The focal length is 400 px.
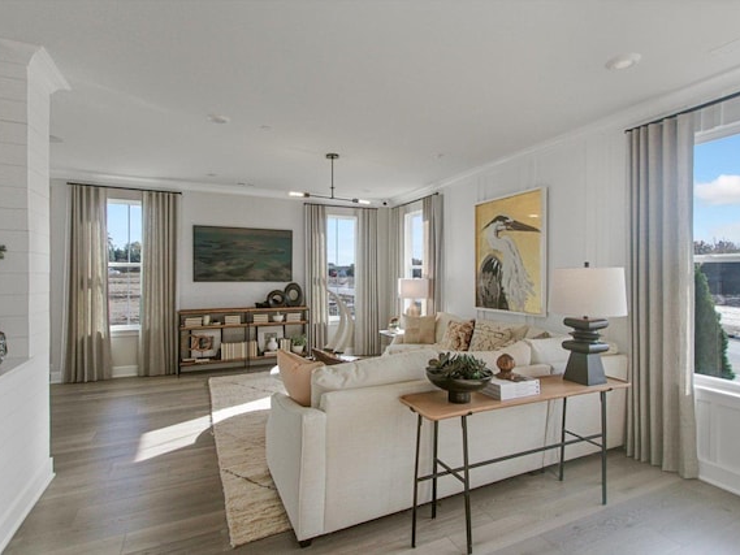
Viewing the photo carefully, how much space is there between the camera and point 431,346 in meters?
5.12

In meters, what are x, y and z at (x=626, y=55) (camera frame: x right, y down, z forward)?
(1.54, -1.34, 2.35)

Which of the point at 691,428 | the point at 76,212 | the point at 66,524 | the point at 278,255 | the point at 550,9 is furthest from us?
the point at 278,255

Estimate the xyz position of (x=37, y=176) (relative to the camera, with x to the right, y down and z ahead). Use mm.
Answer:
(-2133, -651, 2591)

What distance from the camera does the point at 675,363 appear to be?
2.79 m

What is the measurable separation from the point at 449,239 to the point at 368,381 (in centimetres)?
371

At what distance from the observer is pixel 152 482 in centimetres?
276

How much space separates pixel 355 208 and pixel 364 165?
2.10 m

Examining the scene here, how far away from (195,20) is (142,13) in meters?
0.25

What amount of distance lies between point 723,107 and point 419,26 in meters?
2.21

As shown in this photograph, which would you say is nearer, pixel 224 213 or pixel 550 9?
pixel 550 9

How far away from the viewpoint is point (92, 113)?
11.0ft

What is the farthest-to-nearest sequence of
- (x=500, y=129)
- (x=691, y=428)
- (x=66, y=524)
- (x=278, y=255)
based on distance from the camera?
(x=278, y=255) > (x=500, y=129) > (x=691, y=428) > (x=66, y=524)

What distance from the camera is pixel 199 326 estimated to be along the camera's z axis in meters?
5.69

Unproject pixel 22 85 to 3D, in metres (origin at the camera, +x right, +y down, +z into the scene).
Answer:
(-2.08, -1.15, 2.42)

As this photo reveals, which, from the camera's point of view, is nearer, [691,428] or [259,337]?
[691,428]

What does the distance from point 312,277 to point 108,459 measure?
3882 millimetres

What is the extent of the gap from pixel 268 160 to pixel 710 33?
4.00 meters

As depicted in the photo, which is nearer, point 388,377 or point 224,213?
point 388,377

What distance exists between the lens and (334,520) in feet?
6.99

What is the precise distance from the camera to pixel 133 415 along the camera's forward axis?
13.3 feet

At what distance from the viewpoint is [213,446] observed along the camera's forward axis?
10.9 feet

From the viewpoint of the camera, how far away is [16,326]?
243cm
